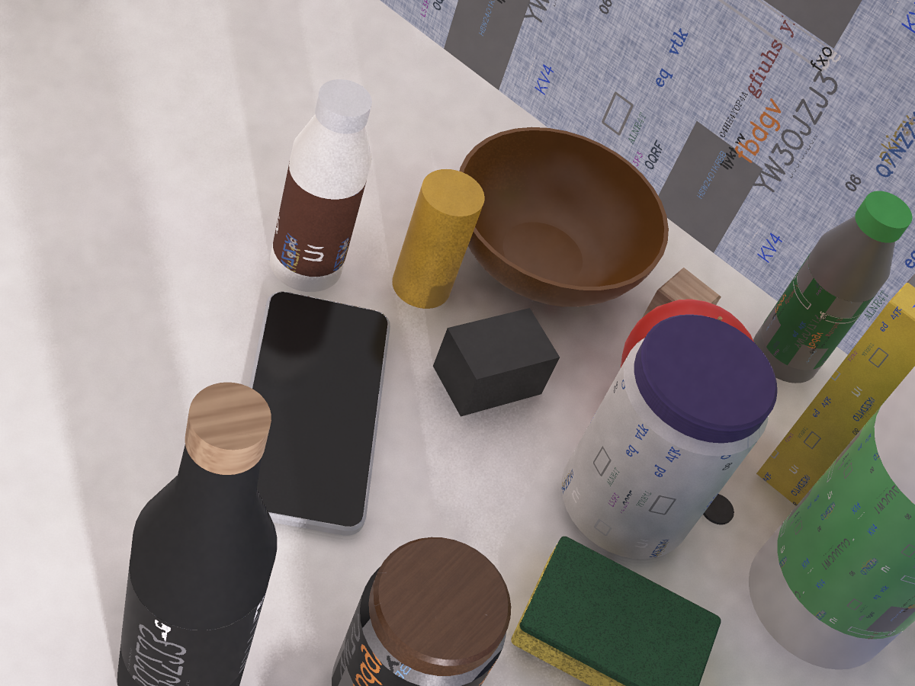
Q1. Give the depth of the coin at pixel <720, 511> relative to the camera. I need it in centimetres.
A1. 80.9 cm

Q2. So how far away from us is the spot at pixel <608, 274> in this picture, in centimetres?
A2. 89.7 cm

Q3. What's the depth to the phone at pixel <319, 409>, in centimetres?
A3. 77.6 cm

